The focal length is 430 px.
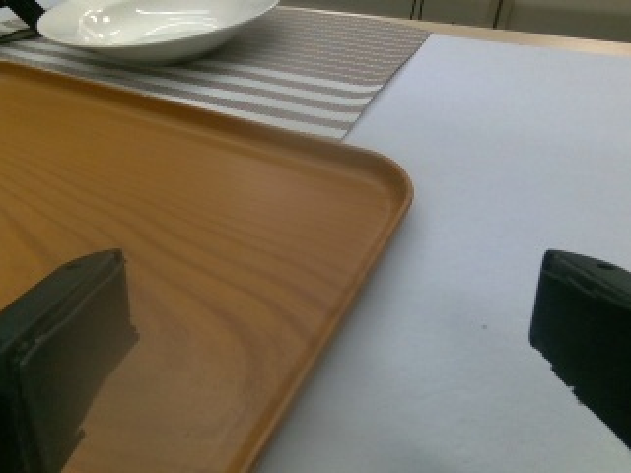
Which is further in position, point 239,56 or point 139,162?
point 239,56

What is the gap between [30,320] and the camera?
0.195 feet

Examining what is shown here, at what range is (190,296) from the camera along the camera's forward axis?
171mm

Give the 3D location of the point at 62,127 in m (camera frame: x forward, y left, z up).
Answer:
(0.272, 0.167, 0.072)

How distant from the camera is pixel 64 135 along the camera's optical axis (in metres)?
0.263

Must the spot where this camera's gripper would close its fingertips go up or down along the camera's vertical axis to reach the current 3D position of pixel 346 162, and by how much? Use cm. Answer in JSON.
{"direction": "up", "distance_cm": 4.5}

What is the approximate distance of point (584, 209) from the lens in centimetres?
21.3

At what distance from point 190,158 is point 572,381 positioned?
21.0 centimetres

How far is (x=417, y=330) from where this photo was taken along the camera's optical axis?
0.540 feet

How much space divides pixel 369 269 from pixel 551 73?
249 mm

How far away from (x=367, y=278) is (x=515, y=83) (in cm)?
22.2

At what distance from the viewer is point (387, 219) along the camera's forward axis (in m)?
0.201

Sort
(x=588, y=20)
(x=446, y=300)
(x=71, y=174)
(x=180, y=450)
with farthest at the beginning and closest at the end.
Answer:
(x=588, y=20) > (x=71, y=174) > (x=446, y=300) > (x=180, y=450)

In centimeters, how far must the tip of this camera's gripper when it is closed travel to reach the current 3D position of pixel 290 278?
6.7

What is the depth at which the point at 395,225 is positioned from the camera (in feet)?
0.615

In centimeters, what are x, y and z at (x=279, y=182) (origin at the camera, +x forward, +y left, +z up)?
(22.4, 1.9, 2.8)

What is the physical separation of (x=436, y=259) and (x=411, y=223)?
0.024 metres

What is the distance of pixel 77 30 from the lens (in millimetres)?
369

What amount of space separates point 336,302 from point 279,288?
0.078 ft

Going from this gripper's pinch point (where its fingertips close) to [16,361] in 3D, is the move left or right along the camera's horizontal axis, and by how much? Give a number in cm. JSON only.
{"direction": "left", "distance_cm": 4.1}

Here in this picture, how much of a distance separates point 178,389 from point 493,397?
4.17 inches

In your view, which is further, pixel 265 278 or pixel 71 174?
pixel 71 174

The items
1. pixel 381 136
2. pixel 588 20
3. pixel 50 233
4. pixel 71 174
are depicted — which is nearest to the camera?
pixel 50 233

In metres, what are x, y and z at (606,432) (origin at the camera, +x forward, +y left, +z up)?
(0.138, -0.090, -0.061)

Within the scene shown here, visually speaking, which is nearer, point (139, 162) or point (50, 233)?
point (50, 233)

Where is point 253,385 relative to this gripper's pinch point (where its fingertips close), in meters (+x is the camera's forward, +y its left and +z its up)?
(0.032, 0.023, -0.044)

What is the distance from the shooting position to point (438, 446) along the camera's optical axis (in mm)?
134
